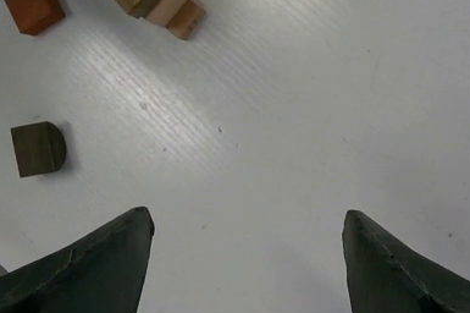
**Trimming one side off the image so that the reddish-orange wooden cube @ column 34, row 4 stays in, which side goes, the left or right?**
Right.

**In normalised coordinates running from -1 at the left edge to +1 at the right edge, is the dark brown wooden cube @ column 39, row 143's horizontal coordinate negative or positive?**
Negative.

**After a quarter turn clockwise of the image, which of the reddish-orange wooden cube @ column 34, row 4 or the dark brown wooden cube @ column 39, row 143 lies closer to the left edge?**
The dark brown wooden cube.

